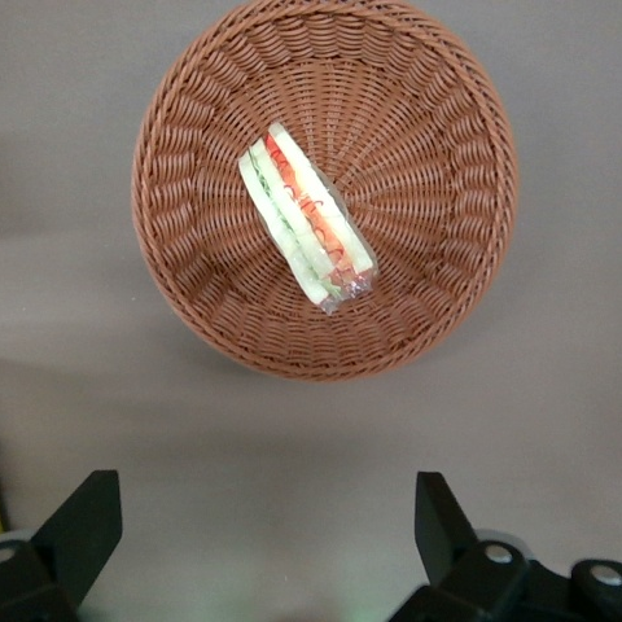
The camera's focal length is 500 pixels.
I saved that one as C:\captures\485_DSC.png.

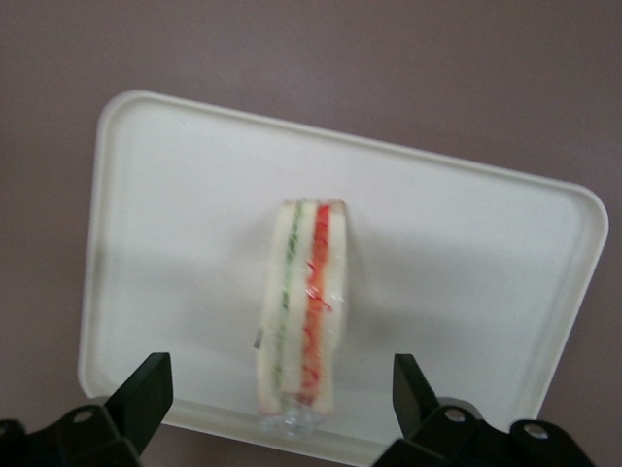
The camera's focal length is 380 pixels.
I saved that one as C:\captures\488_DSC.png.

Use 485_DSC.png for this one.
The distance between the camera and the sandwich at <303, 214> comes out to 34.4 centimeters.
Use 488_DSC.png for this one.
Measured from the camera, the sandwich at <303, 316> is 23.3 centimeters away.
